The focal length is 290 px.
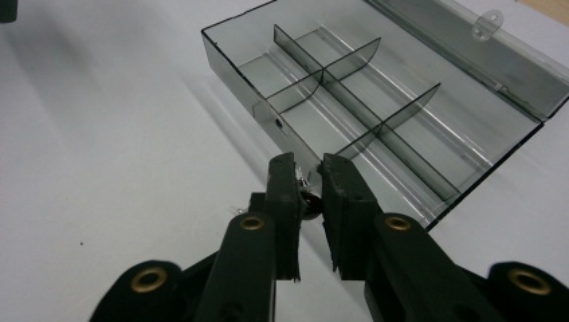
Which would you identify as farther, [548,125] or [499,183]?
[548,125]

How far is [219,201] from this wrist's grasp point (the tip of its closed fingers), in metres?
0.089

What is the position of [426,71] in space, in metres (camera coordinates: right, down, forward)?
(0.119, -0.074, 0.244)

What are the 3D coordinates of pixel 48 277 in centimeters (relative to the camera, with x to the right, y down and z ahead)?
(-13.0, 6.4, 16.0)

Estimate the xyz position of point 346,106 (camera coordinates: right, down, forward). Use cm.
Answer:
(4.7, -4.0, 21.6)

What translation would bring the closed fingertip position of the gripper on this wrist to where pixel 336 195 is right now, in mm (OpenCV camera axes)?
(5, 3, -33)

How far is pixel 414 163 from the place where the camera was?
192 millimetres

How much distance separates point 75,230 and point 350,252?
172 mm

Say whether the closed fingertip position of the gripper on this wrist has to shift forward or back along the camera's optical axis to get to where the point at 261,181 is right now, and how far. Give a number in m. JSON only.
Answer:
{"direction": "forward", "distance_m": 0.079}

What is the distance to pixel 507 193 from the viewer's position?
0.628 feet

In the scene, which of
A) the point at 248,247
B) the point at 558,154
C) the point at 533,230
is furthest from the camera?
the point at 558,154

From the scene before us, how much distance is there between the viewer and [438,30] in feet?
0.892

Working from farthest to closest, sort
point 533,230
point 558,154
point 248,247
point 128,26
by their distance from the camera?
point 128,26
point 558,154
point 533,230
point 248,247

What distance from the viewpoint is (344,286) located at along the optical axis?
0.162 m

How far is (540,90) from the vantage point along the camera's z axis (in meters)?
0.237

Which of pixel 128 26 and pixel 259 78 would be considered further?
pixel 128 26

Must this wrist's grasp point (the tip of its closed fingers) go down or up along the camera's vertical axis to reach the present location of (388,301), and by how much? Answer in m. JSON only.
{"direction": "down", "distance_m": 0.025}

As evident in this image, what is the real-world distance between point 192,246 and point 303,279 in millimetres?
67

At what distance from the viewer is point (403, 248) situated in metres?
0.061

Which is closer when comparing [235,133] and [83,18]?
[235,133]

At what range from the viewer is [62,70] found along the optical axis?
0.769 feet

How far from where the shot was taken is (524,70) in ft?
0.812

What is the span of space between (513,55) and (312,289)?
0.877 feet

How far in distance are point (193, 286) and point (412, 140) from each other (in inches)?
7.46

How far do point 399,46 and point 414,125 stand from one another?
71 mm

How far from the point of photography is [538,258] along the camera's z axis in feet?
0.564

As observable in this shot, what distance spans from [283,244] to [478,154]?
190 millimetres
